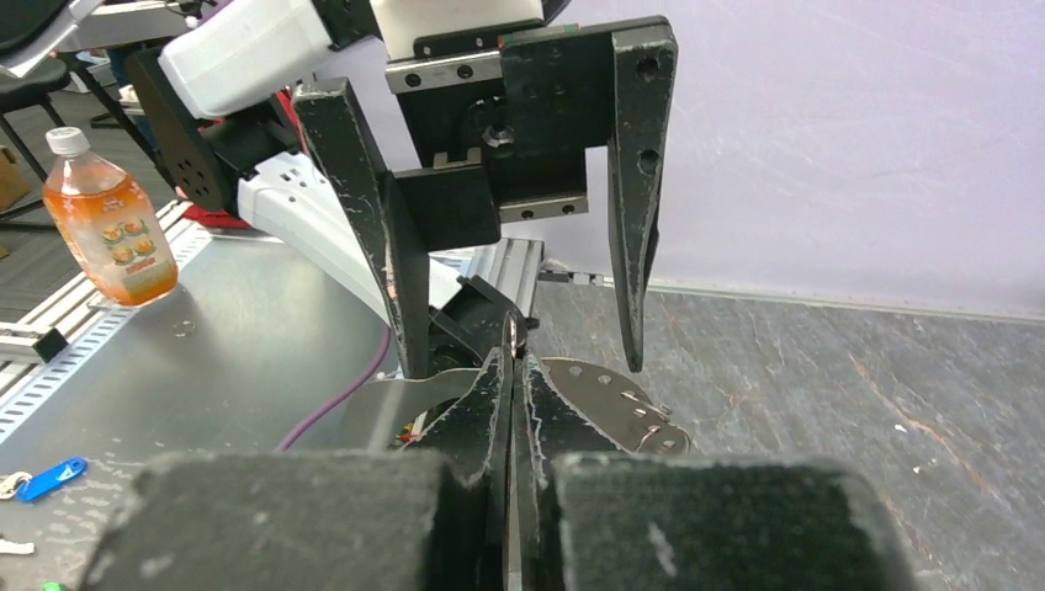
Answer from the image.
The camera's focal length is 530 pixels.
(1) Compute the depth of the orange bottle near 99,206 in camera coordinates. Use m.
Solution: Estimated at 0.548 m.
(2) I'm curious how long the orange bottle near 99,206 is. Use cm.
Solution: About 20.0 cm, I think.
